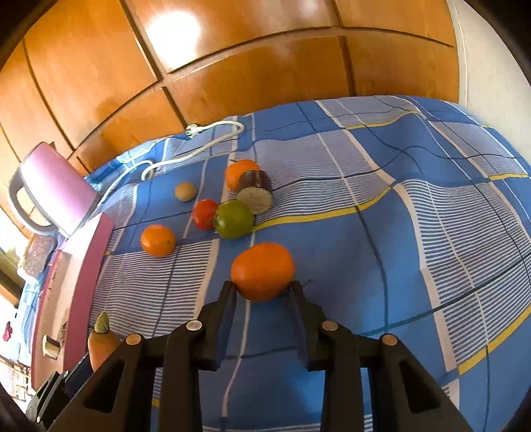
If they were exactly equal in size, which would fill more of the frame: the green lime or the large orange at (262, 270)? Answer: the large orange
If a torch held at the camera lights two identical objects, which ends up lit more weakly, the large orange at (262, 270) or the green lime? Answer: the green lime
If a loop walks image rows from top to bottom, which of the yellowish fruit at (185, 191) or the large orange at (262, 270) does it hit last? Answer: the large orange
